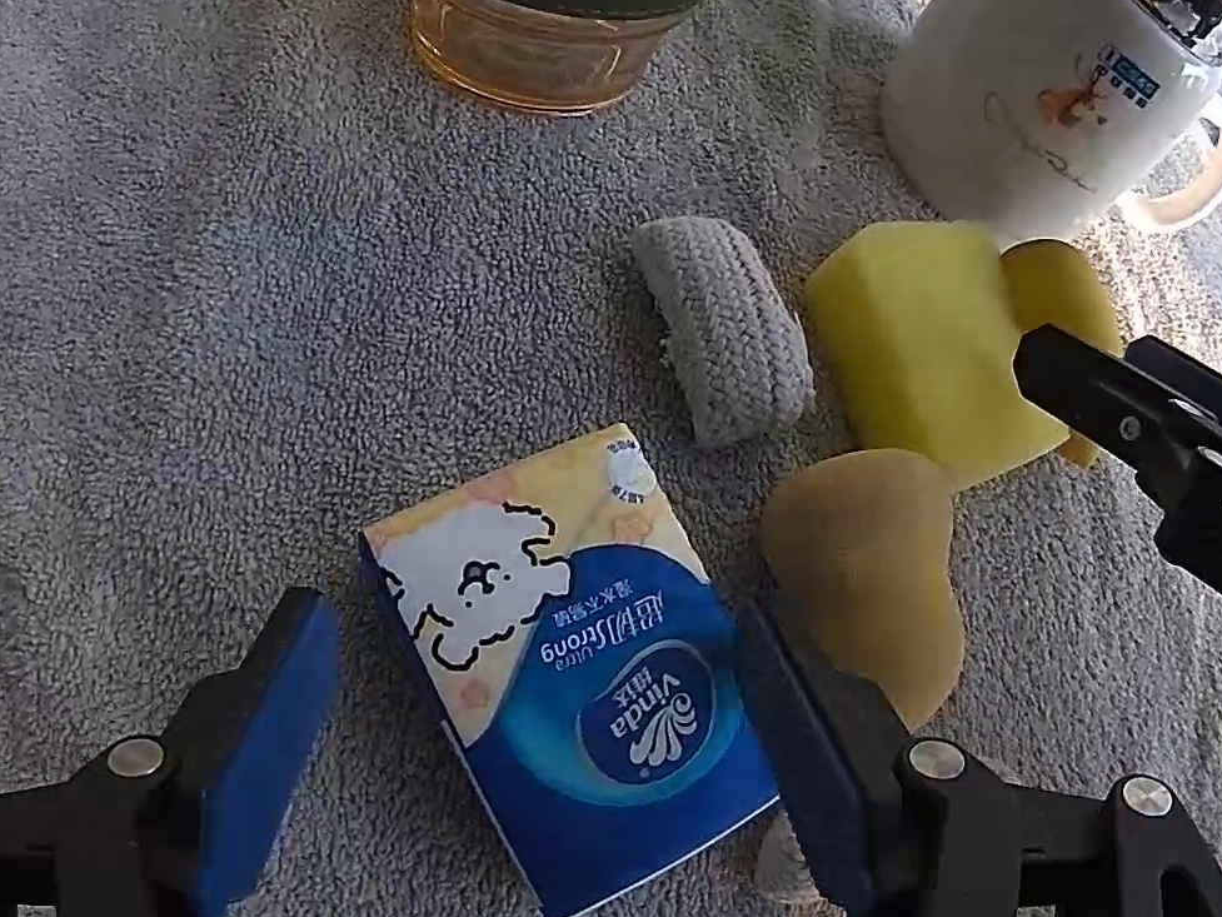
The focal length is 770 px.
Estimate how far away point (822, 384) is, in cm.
17.9
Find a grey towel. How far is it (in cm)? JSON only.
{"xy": [38, 309], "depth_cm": 15.0}
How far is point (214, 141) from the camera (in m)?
0.176
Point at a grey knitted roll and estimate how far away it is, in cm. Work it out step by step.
Pixel: (719, 328)
Endpoints: (667, 344), (784, 303)
Span in pixels = √((784 − 667)² + (344 − 303)²) = 124 px
True span ≈ 2.7 cm
Depth = focal length × true span ÷ span in pixels = 770 × 2.7 ÷ 124 = 16.8 cm
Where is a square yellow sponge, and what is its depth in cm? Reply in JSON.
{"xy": [913, 347], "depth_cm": 15.7}
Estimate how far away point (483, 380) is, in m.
0.164
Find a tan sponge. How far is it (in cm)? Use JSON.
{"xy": [863, 572], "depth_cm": 12.9}
